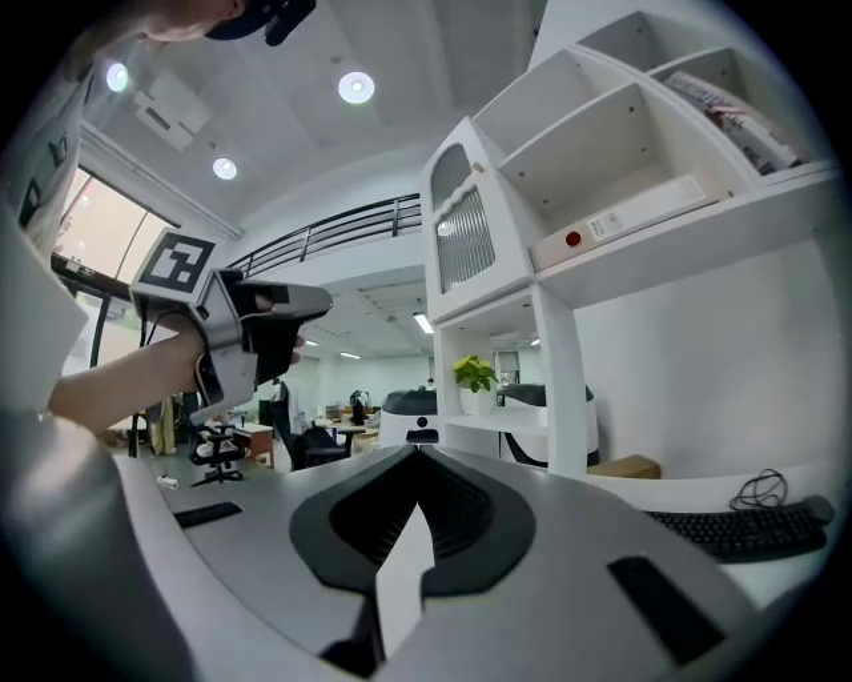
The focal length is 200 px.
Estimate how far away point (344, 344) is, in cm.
522.0
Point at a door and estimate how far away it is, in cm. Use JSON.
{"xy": [466, 235], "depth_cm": 44.2}
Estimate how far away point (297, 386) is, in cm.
134.0
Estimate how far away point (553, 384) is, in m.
0.281
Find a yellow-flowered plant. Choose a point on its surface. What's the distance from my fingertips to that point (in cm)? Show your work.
Where the fingertips would meet: pixel (408, 442), depth ~ 10.7 cm
Yellow-flowered plant: pixel (473, 370), depth ~ 48.7 cm
Ahead = object depth - fingertip depth = 48.7 - 10.7 = 38.0 cm
Right of the fingertips ~ 13.5 cm
Down from the fingertips ~ 0.4 cm
Distance = sqrt(ahead**2 + right**2 + down**2) = sqrt(38.0**2 + 13.5**2 + 0.4**2) = 40.3 cm
